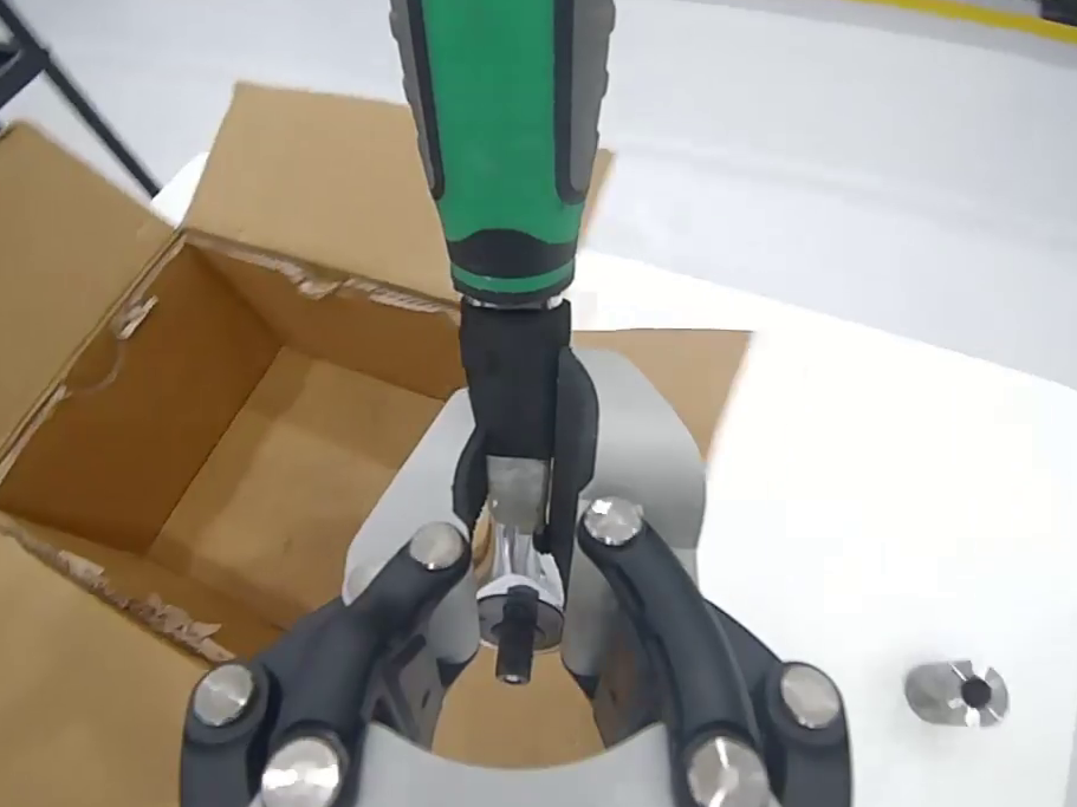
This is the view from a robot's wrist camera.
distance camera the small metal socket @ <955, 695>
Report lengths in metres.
The camera is 0.323 metres from the small metal socket @ <955, 695>.
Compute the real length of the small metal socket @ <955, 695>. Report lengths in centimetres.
Approximately 5.8 centimetres.
